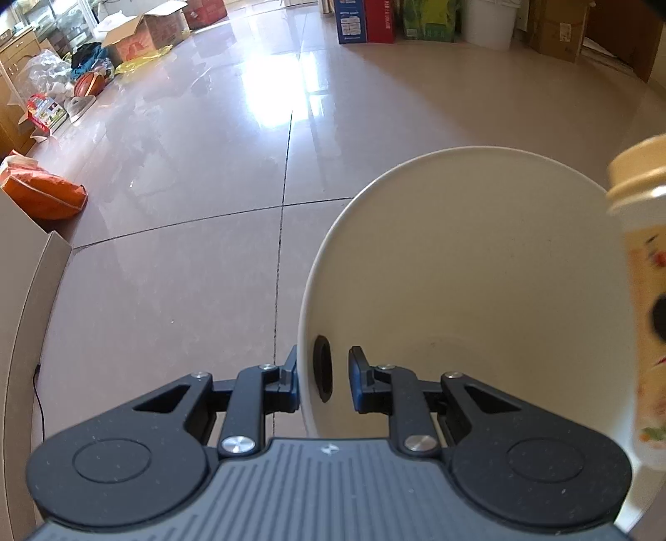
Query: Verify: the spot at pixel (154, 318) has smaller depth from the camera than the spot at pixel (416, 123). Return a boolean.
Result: True
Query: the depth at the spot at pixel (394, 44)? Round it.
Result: 83 cm.
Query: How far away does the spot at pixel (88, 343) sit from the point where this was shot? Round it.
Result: 43 cm.
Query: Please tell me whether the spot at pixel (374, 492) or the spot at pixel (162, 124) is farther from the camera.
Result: The spot at pixel (162, 124).
